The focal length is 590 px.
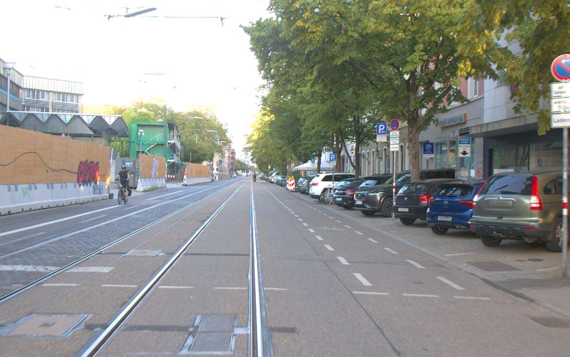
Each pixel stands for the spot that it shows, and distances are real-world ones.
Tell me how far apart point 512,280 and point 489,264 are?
1806mm

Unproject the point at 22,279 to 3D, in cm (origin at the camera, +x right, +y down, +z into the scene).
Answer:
(-376, 137, 833)

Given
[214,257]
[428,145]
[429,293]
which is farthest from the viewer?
[428,145]

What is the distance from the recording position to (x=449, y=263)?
1159 centimetres

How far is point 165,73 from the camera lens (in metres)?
39.7

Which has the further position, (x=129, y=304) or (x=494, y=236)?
(x=494, y=236)

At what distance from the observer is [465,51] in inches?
621

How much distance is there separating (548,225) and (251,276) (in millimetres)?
6745

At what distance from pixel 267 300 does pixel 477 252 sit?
6.89 metres

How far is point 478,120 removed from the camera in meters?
28.1

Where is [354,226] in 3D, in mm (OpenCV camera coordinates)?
(2245, 1494, 19030)

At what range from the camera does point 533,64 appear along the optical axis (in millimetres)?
12357

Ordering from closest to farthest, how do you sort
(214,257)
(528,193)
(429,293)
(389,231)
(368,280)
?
1. (429,293)
2. (368,280)
3. (214,257)
4. (528,193)
5. (389,231)

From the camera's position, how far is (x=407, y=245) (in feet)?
47.1

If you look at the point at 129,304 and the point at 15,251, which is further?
the point at 15,251

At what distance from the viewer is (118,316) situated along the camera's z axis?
6.46 metres

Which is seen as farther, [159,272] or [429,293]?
[159,272]

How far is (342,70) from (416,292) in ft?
52.9

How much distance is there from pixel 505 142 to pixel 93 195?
2116 cm

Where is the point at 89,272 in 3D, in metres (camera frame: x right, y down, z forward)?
(-3.02, 1.38, 9.05)

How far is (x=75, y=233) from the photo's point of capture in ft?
47.9

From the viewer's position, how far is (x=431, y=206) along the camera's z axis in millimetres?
16353

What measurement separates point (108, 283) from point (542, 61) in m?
9.67
